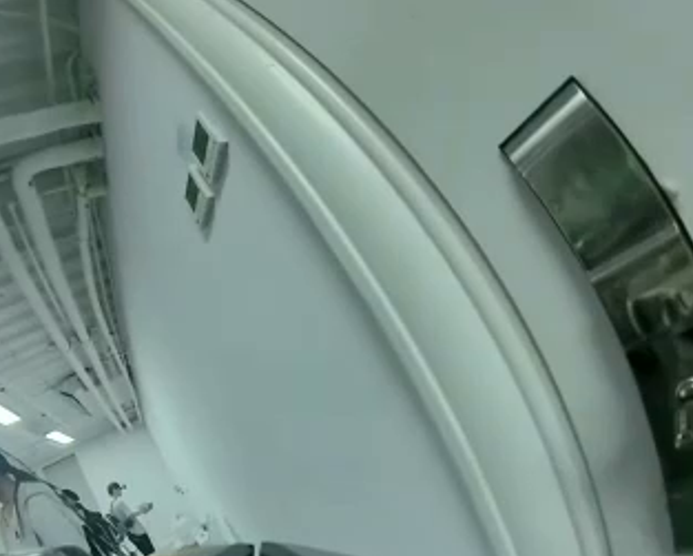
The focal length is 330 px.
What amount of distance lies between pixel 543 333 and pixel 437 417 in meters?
0.12

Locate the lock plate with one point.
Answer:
[590, 198]

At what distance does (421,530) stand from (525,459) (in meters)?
0.21

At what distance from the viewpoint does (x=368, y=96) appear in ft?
1.00

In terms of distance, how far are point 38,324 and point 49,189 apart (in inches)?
53.04

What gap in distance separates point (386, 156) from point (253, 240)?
0.26m

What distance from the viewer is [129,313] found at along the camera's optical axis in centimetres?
155.8

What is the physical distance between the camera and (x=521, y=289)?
254mm

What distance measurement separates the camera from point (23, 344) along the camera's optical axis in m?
1.66

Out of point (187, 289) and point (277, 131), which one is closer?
point (277, 131)

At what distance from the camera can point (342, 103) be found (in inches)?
12.79

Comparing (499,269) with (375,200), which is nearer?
(499,269)

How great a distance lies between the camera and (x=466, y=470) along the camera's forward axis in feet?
0.93

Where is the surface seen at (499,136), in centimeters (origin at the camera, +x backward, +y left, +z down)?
(-24.1, -10.8, -10.2)

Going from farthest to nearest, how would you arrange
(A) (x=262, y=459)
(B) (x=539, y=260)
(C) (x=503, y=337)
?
(A) (x=262, y=459) > (C) (x=503, y=337) > (B) (x=539, y=260)

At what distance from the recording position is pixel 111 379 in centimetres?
241.2

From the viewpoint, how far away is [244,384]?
681mm

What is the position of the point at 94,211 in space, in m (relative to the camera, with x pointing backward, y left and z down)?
(-1.266, 1.088, -0.369)
